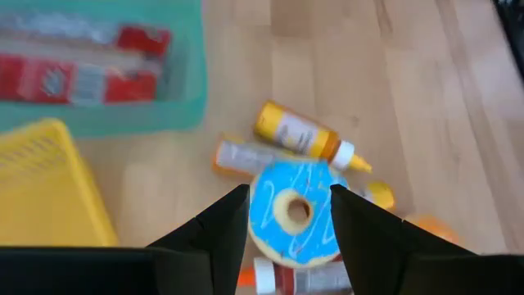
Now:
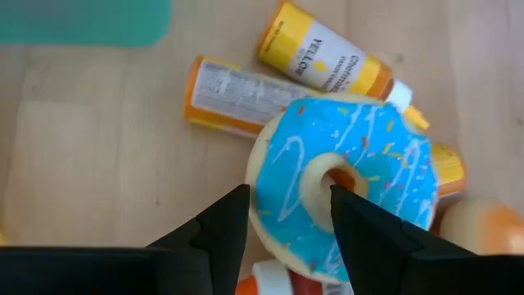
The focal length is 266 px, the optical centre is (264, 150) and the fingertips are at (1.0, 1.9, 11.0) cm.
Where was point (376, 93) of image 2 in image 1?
[327, 151]
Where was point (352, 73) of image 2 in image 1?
[310, 141]
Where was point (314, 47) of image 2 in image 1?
[284, 129]
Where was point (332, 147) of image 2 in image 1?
[289, 186]
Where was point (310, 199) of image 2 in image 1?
[280, 215]
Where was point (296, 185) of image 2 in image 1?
[271, 207]
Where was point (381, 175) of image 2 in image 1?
[318, 201]
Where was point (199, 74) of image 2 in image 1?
[220, 147]
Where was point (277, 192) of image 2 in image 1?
[260, 211]
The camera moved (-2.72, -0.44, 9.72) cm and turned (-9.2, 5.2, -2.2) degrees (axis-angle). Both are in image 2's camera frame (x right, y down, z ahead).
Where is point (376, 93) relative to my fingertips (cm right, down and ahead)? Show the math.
Same point in image 1: (327, 151)
Lens distortion: small
With the camera's turn undone = (327, 151) rotated by (9.2, -5.2, 2.2) degrees = (303, 110)
Shift in x = 303 - 376 = -73 px
Pixels from centre = 303 - 264 = 39 px
Depth = (focal length * move right - pixels from centre * move ahead) / shift = (266 * (-2.72) - 39 * 9.72) / (-73) = (-723.52 - 379.08) / (-73) = -1102.6 / (-73) = 15.1 cm
Right of the camera = (x - centre x) * depth / focal length = (376 - 264) * 15.1 / 266 = 6.4 cm
Down from the camera = (y - centre y) * depth / focal length = (93 - 150) * 15.1 / 266 = -3.2 cm
Offset = (right, down, depth) - fingertips = (6.4, -3.2, 15.1) - (1.0, 1.9, 11.0) = (5.4, -5.1, 4.1) cm
Would the fingertips close on that exact spot? no
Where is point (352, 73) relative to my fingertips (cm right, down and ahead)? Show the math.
Same point in image 1: (310, 141)
Lens distortion: small
With the camera's turn undone = (310, 141) rotated by (9.2, -5.2, 2.2) degrees = (287, 99)
Shift in x = 287 - 352 = -65 px
Pixels from centre = 287 - 264 = 23 px
Depth = (focal length * move right - pixels from centre * move ahead) / shift = (266 * (-2.72) - 23 * 9.72) / (-65) = (-723.52 - 223.56) / (-65) = -947.08 / (-65) = 14.6 cm
Right of the camera = (x - centre x) * depth / focal length = (352 - 264) * 14.6 / 266 = 4.8 cm
Down from the camera = (y - centre y) * depth / focal length = (73 - 150) * 14.6 / 266 = -4.2 cm
Offset = (right, down, depth) - fingertips = (4.8, -4.2, 14.6) - (1.0, 1.9, 11.0) = (3.8, -6.1, 3.6) cm
Would the fingertips close on that exact spot? no
